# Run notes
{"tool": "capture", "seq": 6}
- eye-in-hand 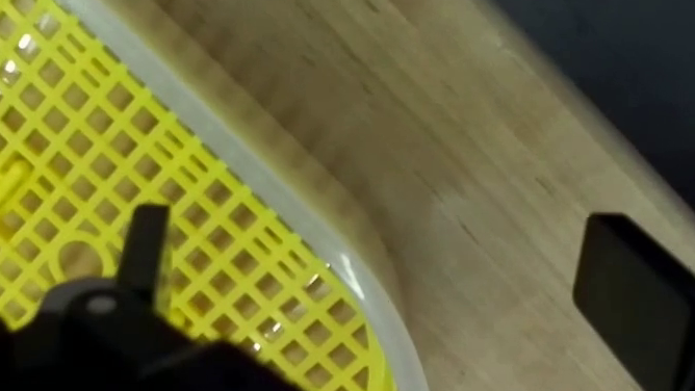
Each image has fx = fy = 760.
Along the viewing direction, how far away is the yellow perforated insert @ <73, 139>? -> It's about 9.4 inches away.
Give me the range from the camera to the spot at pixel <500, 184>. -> Approximately 9.8 inches.
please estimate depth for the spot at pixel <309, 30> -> Maybe 9.4 inches.
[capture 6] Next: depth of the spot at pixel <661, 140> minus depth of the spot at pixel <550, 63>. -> It's 39.2 inches deeper.
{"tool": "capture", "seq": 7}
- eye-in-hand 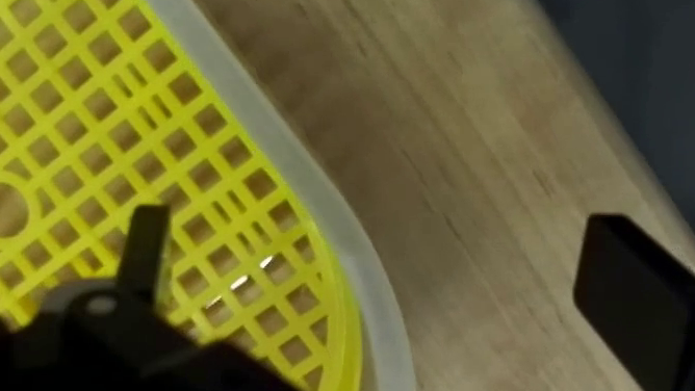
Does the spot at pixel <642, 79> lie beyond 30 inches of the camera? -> Yes.
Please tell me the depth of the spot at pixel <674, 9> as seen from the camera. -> I'd say 46.0 inches.
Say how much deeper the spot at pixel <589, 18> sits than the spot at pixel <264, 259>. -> Approximately 38.2 inches.
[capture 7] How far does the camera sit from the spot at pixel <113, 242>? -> Close to 8.3 inches.
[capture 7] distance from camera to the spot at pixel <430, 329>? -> It's 9.2 inches away.
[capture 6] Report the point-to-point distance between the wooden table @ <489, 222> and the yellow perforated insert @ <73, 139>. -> Roughly 5.4 inches.
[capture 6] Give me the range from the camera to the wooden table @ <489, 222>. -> Close to 9.9 inches.
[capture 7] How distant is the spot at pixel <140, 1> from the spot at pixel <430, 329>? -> The distance is about 4.9 inches.
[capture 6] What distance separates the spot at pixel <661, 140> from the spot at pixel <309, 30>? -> Around 43.6 inches.
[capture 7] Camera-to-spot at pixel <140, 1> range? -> Somewhere near 7.6 inches.
